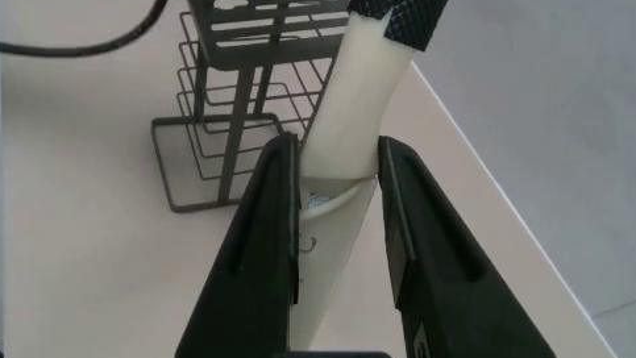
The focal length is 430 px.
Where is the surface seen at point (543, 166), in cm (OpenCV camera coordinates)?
(29.2, -1.7, 56.4)

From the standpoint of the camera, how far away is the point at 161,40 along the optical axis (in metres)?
0.591

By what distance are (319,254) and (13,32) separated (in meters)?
0.571

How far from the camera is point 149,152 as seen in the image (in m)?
0.473

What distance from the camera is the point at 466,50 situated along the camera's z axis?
0.645 metres

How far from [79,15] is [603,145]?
0.682m

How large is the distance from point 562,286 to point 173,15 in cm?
65.8

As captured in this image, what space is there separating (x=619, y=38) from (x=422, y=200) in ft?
1.682

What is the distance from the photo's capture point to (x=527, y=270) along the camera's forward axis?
584 mm

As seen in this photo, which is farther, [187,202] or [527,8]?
[527,8]

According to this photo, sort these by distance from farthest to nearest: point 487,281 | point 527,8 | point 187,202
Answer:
point 527,8 → point 187,202 → point 487,281

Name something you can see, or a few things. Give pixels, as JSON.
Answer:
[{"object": "utensil", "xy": [381, 70]}, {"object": "rack", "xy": [242, 70]}]

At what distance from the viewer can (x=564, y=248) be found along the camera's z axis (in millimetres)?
552

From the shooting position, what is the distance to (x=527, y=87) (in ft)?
1.875

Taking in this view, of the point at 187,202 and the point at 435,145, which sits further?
the point at 435,145

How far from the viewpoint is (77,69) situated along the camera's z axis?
506mm

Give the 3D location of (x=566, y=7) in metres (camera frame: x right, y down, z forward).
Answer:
(0.301, -0.209, 0.517)

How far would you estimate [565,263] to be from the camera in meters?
0.553
